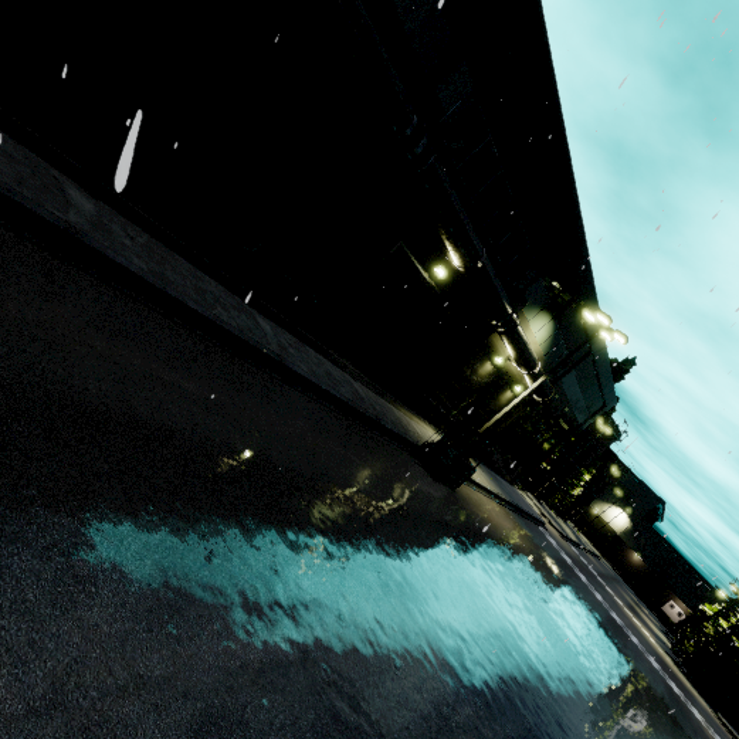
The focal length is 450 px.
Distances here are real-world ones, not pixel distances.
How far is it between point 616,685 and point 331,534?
14575mm

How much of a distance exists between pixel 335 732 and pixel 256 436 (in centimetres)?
404

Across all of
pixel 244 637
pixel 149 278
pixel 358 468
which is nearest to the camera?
pixel 244 637

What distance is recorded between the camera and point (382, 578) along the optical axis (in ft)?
24.1

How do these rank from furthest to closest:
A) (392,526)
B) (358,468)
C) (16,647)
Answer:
(358,468)
(392,526)
(16,647)

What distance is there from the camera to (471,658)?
26.0ft

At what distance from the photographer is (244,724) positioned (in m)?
3.58

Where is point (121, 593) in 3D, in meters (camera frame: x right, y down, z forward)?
(-1.91, 1.72, 3.47)

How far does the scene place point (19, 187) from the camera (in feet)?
20.1

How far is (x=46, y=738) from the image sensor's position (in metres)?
2.51

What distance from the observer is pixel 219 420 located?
666cm

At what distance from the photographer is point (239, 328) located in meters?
9.70

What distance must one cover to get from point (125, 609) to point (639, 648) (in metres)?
34.4

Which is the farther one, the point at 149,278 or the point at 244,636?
the point at 149,278

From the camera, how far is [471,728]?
6.32m

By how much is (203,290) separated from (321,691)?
25.2ft

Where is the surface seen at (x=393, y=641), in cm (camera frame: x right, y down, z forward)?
(30, 363, 626)

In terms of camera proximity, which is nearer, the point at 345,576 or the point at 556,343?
the point at 345,576

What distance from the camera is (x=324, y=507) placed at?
747cm

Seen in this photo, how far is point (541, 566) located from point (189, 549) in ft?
68.2

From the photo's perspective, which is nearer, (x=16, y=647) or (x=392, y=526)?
(x=16, y=647)

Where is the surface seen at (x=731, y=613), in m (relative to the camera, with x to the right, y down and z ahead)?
(42.65, 28.82, 57.37)

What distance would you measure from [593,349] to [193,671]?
97.2 ft
